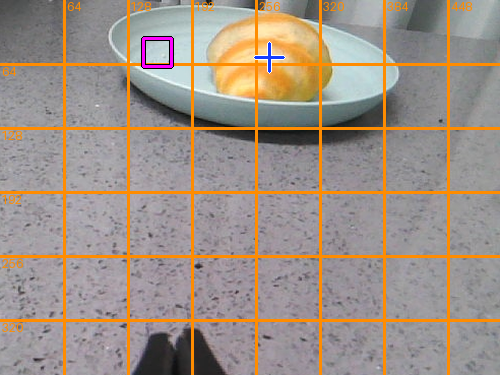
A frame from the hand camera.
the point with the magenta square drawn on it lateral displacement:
Left: 0.6in.
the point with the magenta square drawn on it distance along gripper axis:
12.8in.
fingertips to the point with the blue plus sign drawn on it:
9.6in.
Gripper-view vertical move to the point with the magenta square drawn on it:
Up.
